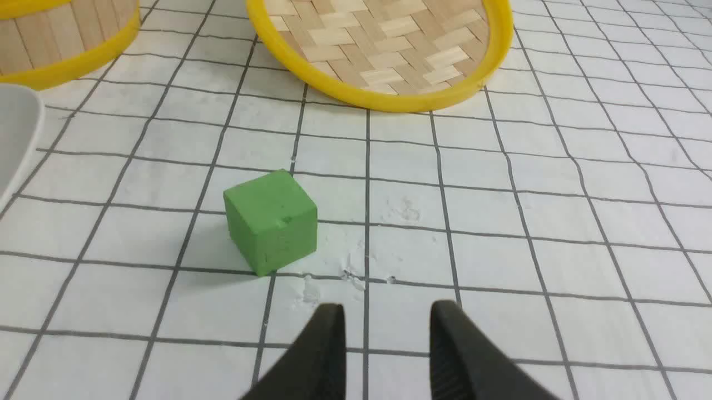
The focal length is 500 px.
how about the surface at (639, 101), is it farther than 1 metre from the camera
[A] No [B] Yes
[A]
please estimate depth for the surface at (50, 124)
[A] 0.553 metres [B] 0.959 metres [C] 0.319 metres
[C]
Would the surface at (378, 165) be farther from the viewpoint than the surface at (618, 70)?
[A] No [B] Yes
[A]
nearer the camera? the surface at (649, 61) or the surface at (619, 344)
[A] the surface at (649, 61) [B] the surface at (619, 344)
[B]
Q: distance between the surface at (618, 70) and the surface at (378, 165)?
[A] 0.270 metres [B] 1.235 metres [C] 2.643 metres [D] 0.577 metres
[A]
Tell me the distance from the viewpoint to the surface at (89, 185).
[A] 0.167 metres [B] 0.286 metres [C] 0.841 metres [D] 0.491 metres
[B]
If you stretched a string from the surface at (89, 185) straight to the surface at (50, 124), how long would it be?
[A] 0.043 metres [B] 0.067 metres [C] 0.105 metres
[B]
